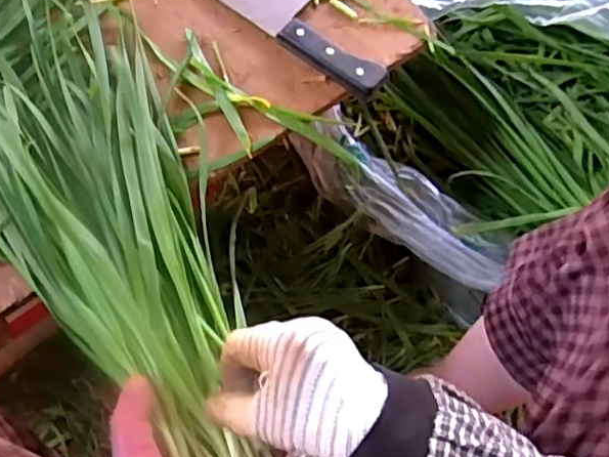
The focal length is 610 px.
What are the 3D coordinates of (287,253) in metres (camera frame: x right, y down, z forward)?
(-0.023, 0.029, 0.730)

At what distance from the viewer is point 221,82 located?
50.2 centimetres

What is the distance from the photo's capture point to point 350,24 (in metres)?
0.553

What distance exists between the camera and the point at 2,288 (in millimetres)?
433

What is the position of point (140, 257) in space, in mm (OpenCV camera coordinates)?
(-115, 20, 415)

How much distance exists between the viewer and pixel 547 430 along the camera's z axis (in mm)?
422

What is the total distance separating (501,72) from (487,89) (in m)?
0.057

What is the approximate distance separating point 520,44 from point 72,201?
0.546m

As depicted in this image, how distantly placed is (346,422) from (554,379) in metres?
0.184

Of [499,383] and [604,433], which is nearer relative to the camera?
[604,433]

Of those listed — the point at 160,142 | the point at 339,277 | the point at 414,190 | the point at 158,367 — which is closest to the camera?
the point at 158,367

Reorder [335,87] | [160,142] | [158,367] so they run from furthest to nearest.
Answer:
[335,87] → [160,142] → [158,367]

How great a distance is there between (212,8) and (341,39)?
0.397ft

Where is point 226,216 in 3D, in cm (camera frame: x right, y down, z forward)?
(-10.2, -1.6, 76.9)

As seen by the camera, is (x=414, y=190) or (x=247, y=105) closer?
(x=247, y=105)

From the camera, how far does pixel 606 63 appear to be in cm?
69.6

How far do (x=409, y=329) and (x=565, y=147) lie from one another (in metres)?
0.253

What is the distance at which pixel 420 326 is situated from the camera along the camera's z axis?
0.721 m

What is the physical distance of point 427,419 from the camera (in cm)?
34.9

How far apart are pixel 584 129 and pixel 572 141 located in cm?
2.1

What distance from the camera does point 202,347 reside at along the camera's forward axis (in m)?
0.408

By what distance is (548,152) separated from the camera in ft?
2.130
